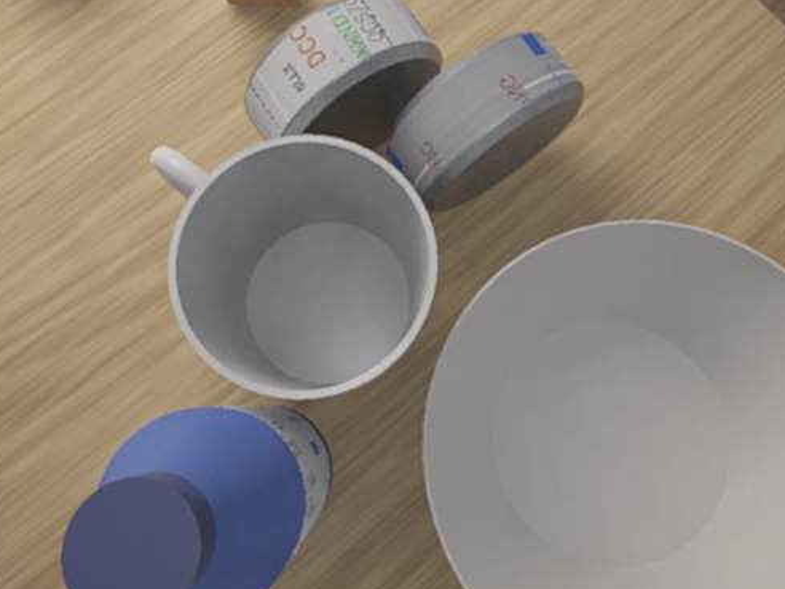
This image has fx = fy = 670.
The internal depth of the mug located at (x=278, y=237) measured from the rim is 9.2 cm.
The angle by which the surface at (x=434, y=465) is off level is 66°.
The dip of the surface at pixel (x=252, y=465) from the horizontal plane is 63°.
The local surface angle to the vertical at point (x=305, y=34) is 77°.
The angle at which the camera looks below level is 81°.
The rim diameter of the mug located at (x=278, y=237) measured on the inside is 8.5 cm.
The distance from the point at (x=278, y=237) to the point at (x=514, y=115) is 13.0 cm.
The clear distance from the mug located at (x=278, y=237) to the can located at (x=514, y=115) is 1.1 cm.
